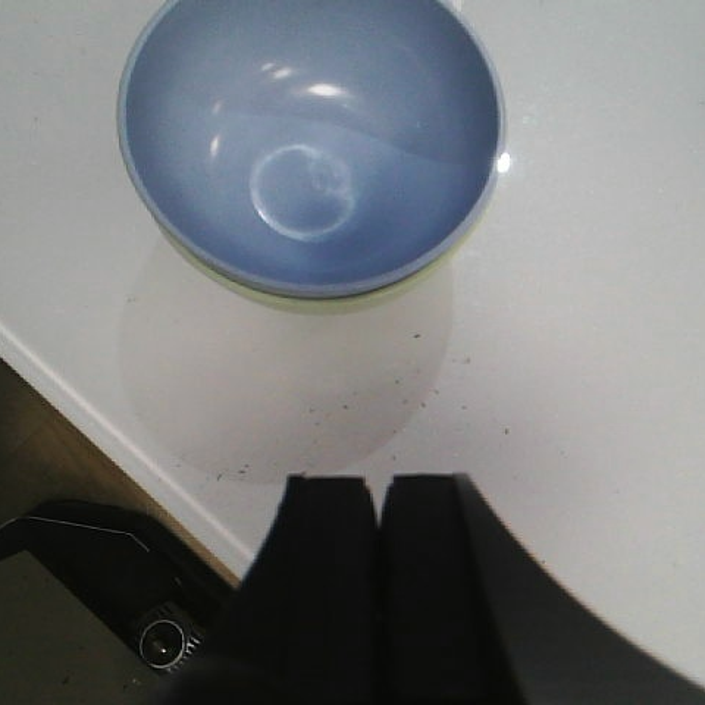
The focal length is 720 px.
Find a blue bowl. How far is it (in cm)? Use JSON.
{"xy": [309, 140], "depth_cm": 32.0}
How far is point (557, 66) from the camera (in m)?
0.351
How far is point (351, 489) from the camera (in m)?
0.105
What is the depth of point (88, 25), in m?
0.355
